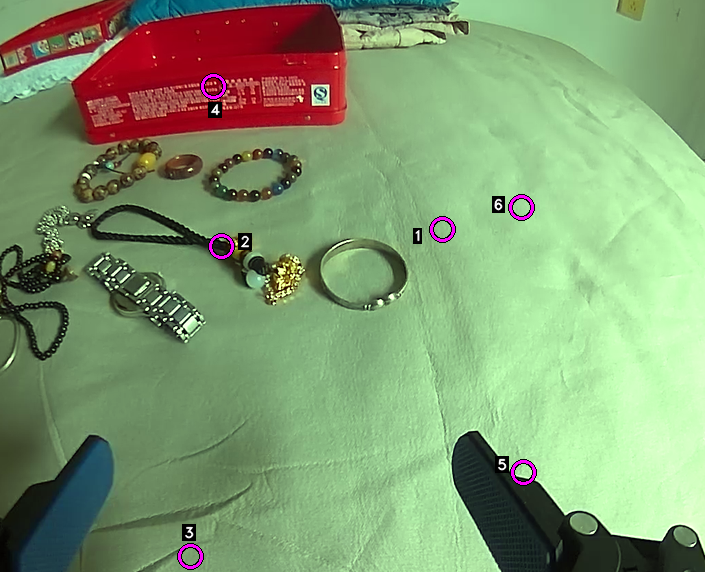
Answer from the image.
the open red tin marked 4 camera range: 31 centimeters
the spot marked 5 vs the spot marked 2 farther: The spot marked 2
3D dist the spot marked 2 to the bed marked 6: 21 centimeters
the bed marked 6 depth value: 29 centimeters
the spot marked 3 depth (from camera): 13 centimeters
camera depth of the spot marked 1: 27 centimeters
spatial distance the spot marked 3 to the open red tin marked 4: 34 centimeters
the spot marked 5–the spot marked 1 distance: 16 centimeters
